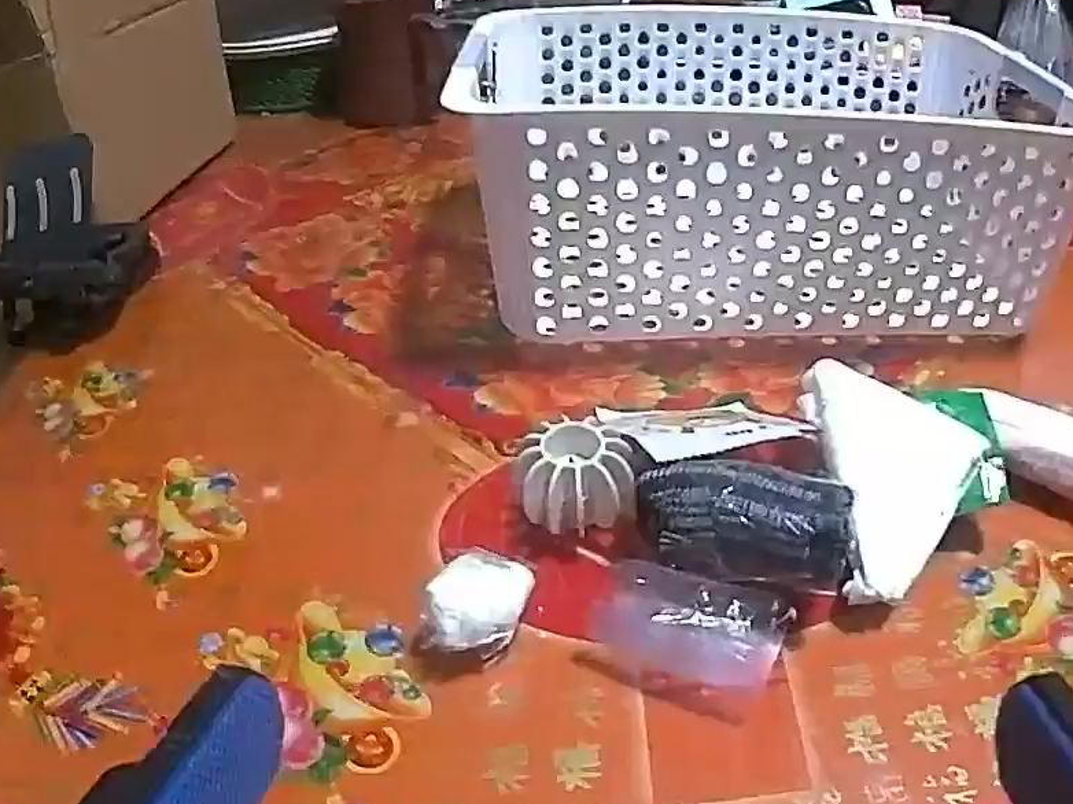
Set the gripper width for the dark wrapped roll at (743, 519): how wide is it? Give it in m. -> Approximately 0.038 meters.
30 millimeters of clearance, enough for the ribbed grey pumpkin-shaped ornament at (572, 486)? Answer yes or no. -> No
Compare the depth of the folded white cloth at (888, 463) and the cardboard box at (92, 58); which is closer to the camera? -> It's the folded white cloth.
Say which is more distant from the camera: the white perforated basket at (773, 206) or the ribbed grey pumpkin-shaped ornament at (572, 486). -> The white perforated basket sits farther back.
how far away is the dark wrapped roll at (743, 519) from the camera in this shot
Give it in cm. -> Looks like 25.2 centimeters.
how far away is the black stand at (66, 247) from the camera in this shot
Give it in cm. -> That's 38.5 centimeters.
